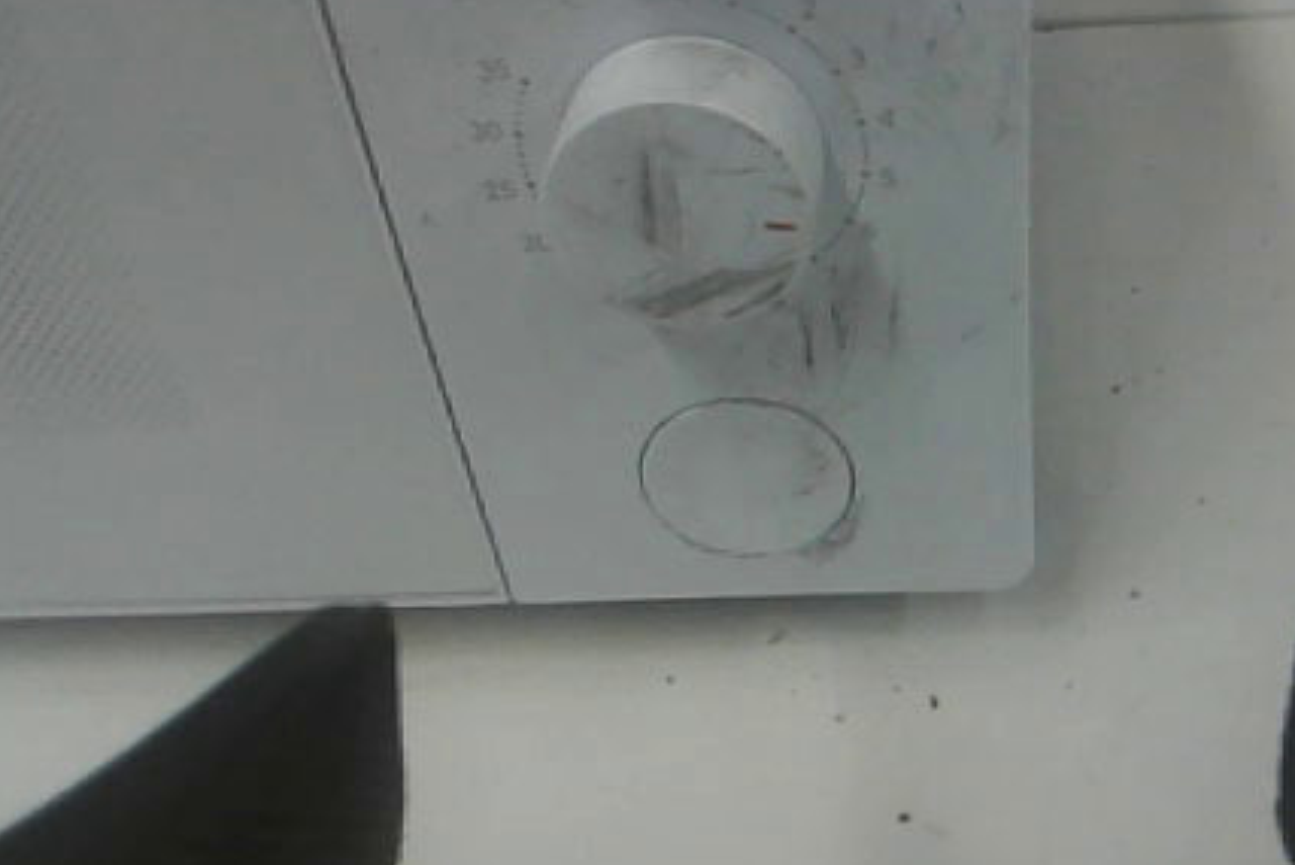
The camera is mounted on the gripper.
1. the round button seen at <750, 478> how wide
0.035 m
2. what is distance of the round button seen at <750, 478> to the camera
0.248 m
